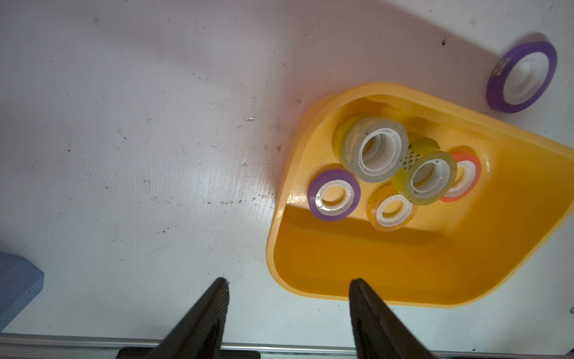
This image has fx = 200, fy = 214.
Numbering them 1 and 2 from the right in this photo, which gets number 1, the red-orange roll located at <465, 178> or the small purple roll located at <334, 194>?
the red-orange roll

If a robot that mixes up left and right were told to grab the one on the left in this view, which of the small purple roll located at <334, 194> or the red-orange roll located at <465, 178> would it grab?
the red-orange roll

